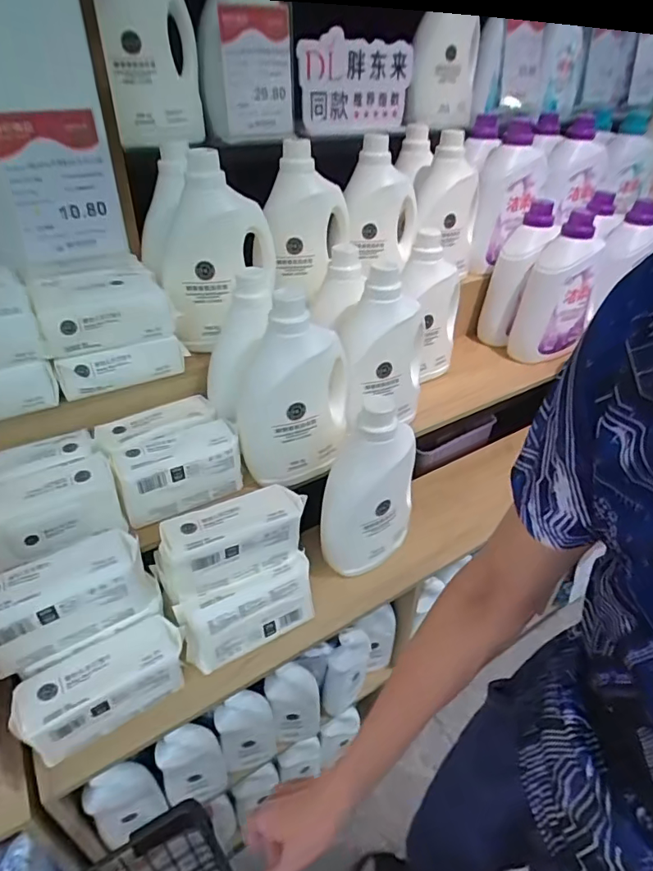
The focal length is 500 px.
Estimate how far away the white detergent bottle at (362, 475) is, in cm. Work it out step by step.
Edges: (383, 396), (356, 576)
Real size ≈ 28.6 cm
Size in the image = √((383 − 356)² + (576 − 396)²) = 182 px
Depth = focal length × real size / size in the image = 500 × 28.6 / 182 = 78.6 cm
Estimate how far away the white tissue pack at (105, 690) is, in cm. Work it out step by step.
Edges: (15, 737), (180, 635)
Real size ≈ 24.8 cm
Size in the image = √((180 − 15)² + (737 − 635)²) = 194 px
Depth = focal length × real size / size in the image = 500 × 24.8 / 194 = 63.9 cm
